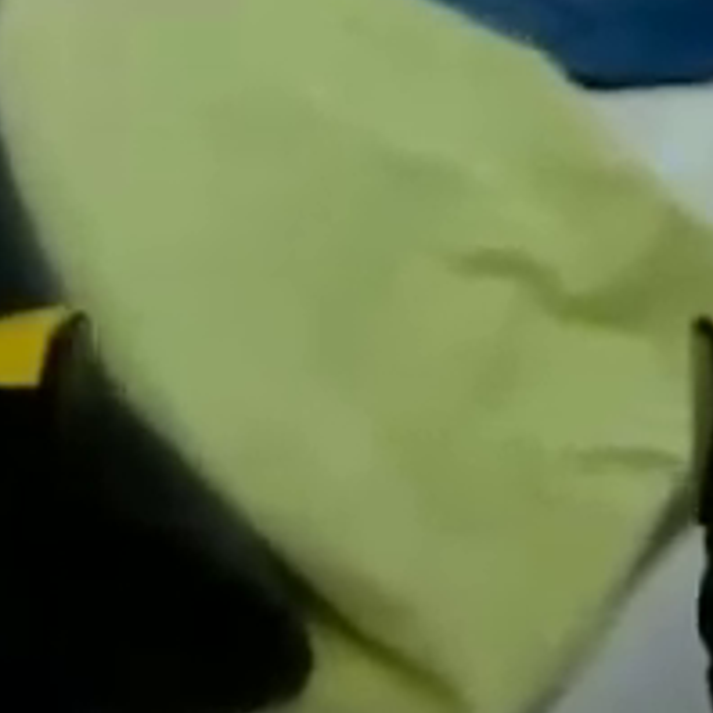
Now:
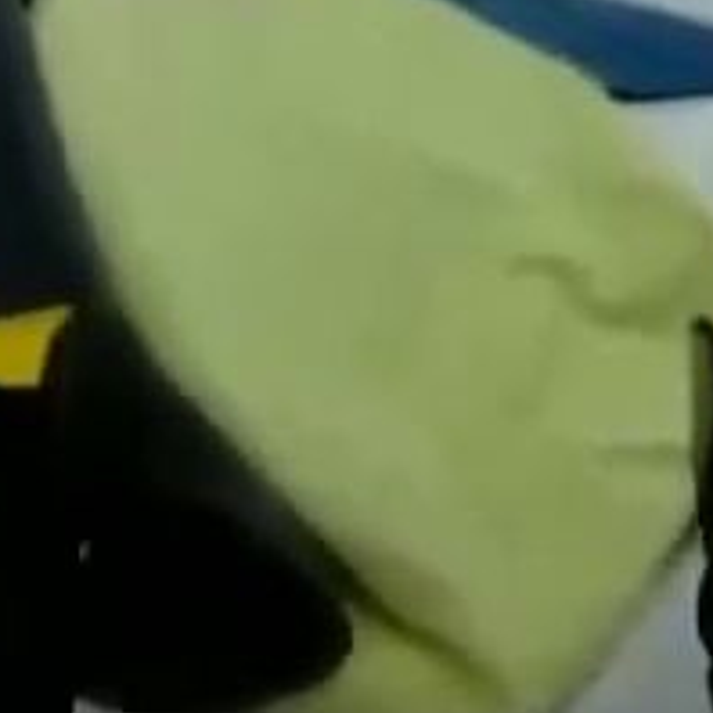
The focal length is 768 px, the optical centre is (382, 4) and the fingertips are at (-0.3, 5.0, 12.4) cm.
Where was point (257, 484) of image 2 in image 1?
[212, 499]
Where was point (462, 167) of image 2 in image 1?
[423, 162]
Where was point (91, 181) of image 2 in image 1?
[40, 194]
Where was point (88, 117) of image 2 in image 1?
[37, 125]
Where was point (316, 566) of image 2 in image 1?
[273, 581]
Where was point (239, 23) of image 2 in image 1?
[193, 20]
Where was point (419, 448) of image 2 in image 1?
[379, 457]
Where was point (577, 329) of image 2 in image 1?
[546, 327]
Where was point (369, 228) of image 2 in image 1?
[326, 229]
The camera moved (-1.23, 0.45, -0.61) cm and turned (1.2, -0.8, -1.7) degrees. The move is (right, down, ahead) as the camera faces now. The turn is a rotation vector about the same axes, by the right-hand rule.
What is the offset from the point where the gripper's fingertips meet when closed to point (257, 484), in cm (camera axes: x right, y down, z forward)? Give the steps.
Same point in image 1: (212, 499)
Lens distortion: too large to triangulate
Estimated depth: about 14.6 cm
Right of the camera: about -2.8 cm
Down from the camera: about 10.8 cm
Offset = (right, down, depth) - fingertips = (-2.8, 10.8, 14.6) - (-0.3, 5.0, 12.4) = (-2.5, 5.8, 2.2) cm
Between the fingers? no
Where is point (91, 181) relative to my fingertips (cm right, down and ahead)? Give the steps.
Same point in image 1: (40, 194)
Lens distortion: too large to triangulate
Estimated depth: about 21.4 cm
Right of the camera: about -8.7 cm
Down from the camera: about 5.3 cm
Offset = (right, down, depth) - fingertips = (-8.7, 5.3, 21.4) - (-0.3, 5.0, 12.4) = (-8.4, 0.3, 9.0) cm
Between the fingers? no
